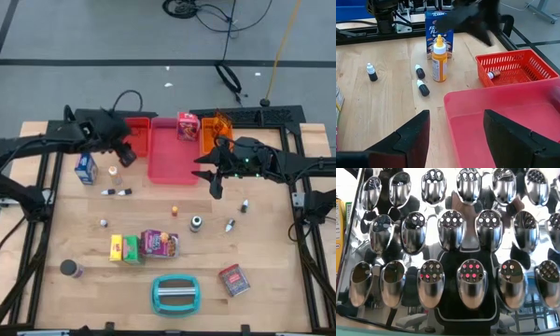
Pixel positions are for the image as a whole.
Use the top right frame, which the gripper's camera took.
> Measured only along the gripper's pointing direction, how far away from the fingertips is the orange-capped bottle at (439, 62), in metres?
~0.288 m
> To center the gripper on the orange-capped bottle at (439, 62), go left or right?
left
